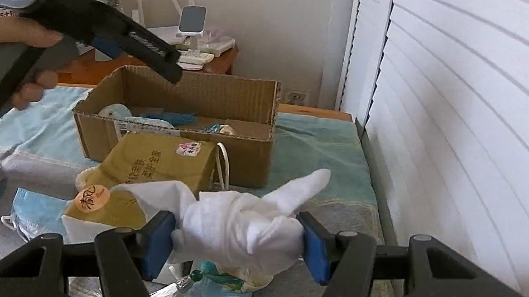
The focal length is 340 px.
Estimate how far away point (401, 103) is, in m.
0.36
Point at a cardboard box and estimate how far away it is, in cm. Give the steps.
Pixel: (242, 103)
Edges: (73, 108), (273, 135)
Apparent size = √((273 - 73)² + (135 - 108)²) = 202 px
Actual size ≈ 25.1 cm
Depth = focal length · actual size / apparent size = 340 · 25.1 / 202 = 42.2 cm
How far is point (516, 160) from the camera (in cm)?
14.1
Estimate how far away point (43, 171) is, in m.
0.36
